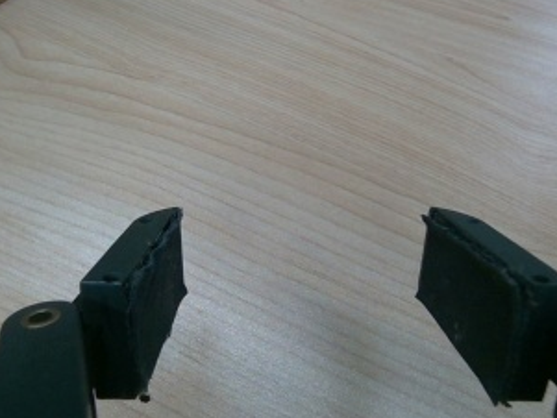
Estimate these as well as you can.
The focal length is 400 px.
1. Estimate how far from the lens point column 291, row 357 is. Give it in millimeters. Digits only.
128
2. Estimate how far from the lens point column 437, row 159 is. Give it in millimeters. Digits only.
177
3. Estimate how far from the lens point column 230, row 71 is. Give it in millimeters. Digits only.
198
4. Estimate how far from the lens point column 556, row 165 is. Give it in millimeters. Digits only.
180
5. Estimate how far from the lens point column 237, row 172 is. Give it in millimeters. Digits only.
166
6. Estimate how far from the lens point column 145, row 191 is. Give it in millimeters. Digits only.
158
